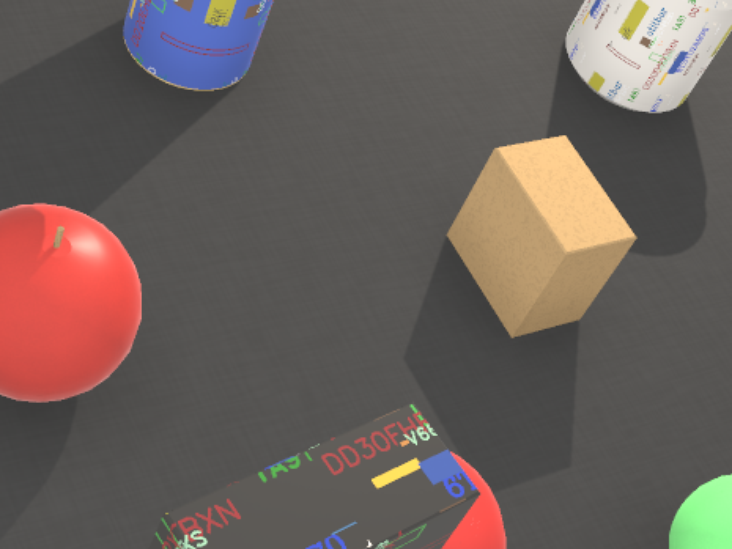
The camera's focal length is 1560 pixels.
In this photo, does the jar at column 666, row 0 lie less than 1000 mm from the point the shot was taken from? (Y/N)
Y
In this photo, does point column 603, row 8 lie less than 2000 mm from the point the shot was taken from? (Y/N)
Y
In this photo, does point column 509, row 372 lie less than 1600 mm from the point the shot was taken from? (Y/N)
Y
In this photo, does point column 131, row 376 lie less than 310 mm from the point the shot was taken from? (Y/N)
N
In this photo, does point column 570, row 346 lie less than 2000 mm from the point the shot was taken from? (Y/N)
Y
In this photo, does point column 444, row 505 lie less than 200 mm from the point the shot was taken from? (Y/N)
N
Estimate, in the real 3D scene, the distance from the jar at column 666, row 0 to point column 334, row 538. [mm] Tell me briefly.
That's roughly 463 mm.
